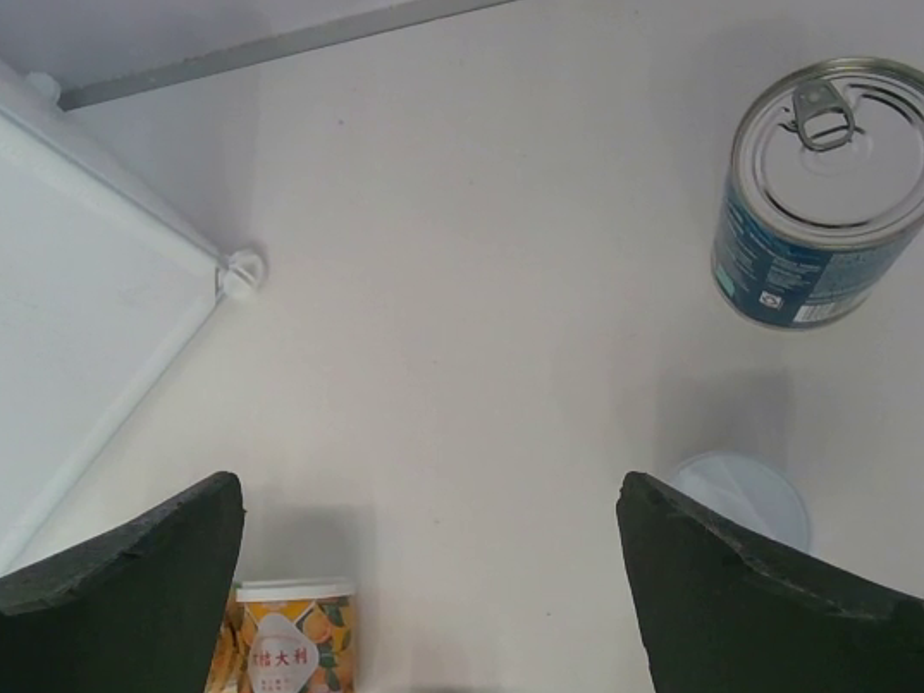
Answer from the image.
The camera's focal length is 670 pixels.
[INFO] the can located at (x=850, y=150) width across: 9 cm
[INFO] depth to the can located at (x=850, y=150): 28 cm
